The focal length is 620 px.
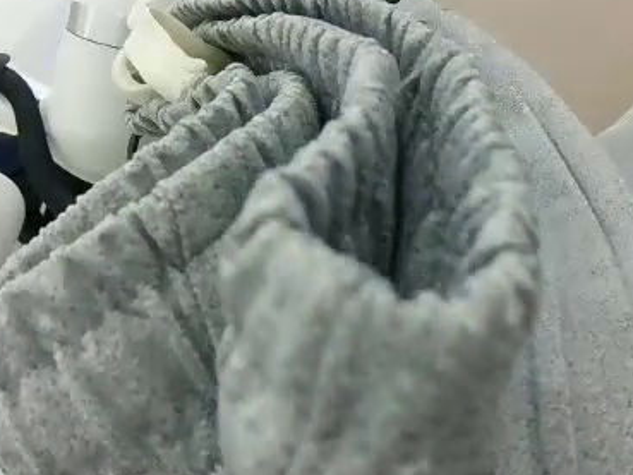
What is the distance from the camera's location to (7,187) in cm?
67.8

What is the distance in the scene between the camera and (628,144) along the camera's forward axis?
1.065 ft

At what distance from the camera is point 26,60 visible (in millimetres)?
2433

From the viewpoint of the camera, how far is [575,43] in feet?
1.401

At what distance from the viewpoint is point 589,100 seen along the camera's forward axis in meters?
0.375

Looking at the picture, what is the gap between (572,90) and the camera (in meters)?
0.396
